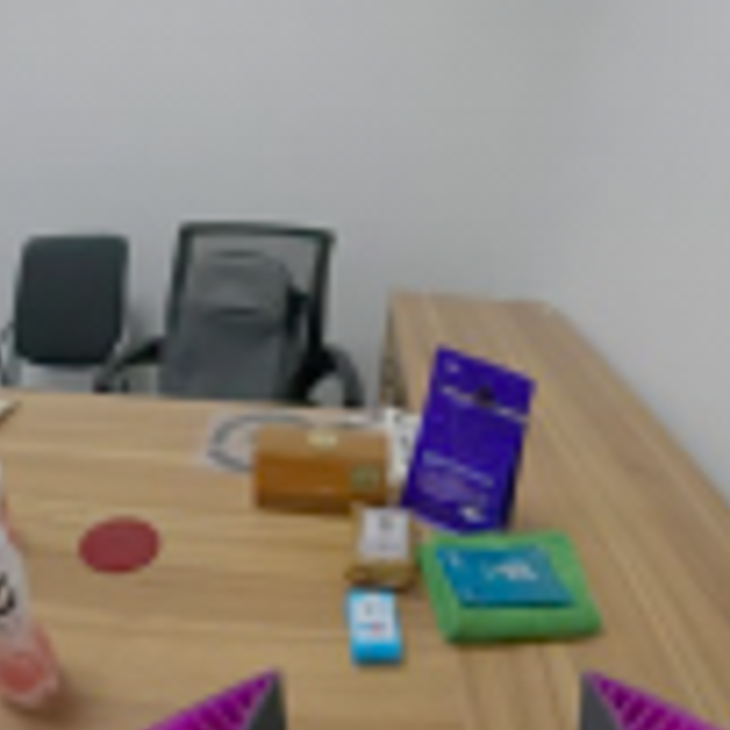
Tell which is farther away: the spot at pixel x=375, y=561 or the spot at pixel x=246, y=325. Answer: spot at pixel x=246, y=325
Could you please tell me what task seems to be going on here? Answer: A gripper appears to be positioned over a table of small items, perhaps to pick up or move one of them.
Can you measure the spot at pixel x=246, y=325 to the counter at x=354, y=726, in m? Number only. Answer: 1.1
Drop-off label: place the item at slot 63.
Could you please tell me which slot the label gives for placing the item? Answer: Slot 63
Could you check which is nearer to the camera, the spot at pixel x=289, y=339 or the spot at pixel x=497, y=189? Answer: spot at pixel x=289, y=339
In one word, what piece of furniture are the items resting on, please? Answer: Table
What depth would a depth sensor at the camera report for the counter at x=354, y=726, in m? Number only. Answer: 0.4
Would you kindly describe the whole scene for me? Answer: Several small items, including a brown box, an upright purple package, a green item with a blue piece on top and a small blue and white packet, sit on a wood-grain surface beside a flat red circle. Two dark office chairs stand behind it against a plain pale wall. Magenta and grey gripper tips show at the bottom edge, and a pinkish item is partly visible at the left.
